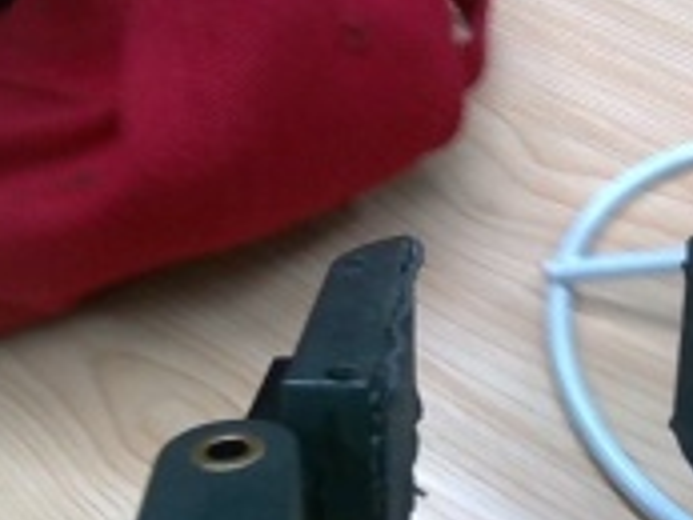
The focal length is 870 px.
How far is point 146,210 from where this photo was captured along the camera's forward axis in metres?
0.186

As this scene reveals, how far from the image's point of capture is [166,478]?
0.068 m

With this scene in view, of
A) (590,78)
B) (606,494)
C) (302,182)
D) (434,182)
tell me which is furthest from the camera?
(590,78)

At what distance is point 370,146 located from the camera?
20.0 cm

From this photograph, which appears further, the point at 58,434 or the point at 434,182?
the point at 434,182

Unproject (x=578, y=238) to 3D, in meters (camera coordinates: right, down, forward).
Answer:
(0.059, -0.006, 0.215)

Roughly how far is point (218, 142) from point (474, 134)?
0.322ft

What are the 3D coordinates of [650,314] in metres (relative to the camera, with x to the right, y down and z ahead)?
(0.073, 0.013, 0.202)

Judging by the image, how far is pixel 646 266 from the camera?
0.637 ft

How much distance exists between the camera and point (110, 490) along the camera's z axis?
19.2cm

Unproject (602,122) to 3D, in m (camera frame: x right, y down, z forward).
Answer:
(0.076, -0.041, 0.250)

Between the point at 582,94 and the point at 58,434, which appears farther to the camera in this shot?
the point at 582,94

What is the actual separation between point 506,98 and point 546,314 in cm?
8.6

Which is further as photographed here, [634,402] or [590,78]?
[590,78]

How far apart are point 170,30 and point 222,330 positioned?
72 mm

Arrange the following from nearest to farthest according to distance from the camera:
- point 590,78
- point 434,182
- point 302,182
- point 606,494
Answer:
point 606,494, point 302,182, point 434,182, point 590,78

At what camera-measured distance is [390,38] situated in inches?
7.64

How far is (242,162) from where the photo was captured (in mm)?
182

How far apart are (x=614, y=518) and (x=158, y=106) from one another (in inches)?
4.84

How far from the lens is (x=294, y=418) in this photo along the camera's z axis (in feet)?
0.245

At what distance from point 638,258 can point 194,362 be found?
106 millimetres

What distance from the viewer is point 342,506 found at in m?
0.076
